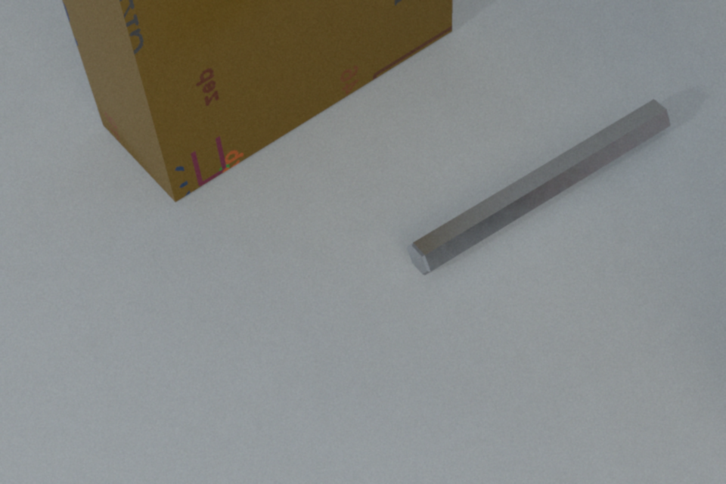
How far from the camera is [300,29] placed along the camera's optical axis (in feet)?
0.979

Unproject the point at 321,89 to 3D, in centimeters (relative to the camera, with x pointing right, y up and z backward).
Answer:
(-1.1, 4.1, -31.9)

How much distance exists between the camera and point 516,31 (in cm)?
34.2

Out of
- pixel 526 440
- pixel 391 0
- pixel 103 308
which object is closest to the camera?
pixel 526 440

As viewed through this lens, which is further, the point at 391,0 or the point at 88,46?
the point at 391,0

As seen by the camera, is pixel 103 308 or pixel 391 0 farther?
pixel 391 0

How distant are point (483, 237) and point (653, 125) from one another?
0.186 ft

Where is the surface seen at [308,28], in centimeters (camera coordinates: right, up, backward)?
(-1.4, 5.4, -30.0)

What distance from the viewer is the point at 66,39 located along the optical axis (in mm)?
349

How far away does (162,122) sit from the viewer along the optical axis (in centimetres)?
28.6

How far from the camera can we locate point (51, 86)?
0.338 m

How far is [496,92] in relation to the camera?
0.328 meters

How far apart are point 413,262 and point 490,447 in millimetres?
52

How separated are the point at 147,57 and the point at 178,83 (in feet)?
0.045

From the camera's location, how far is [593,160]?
303mm

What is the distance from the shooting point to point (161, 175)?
30.5cm

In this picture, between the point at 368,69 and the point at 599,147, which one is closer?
the point at 599,147

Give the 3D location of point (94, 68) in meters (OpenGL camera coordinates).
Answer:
(-0.068, 0.044, -0.301)

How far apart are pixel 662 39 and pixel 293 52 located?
0.108 m

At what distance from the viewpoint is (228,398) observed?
0.274 metres

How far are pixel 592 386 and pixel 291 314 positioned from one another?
73 mm

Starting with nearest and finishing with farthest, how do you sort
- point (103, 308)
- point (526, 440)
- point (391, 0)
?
point (526, 440) < point (103, 308) < point (391, 0)

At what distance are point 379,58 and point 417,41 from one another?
0.045ft
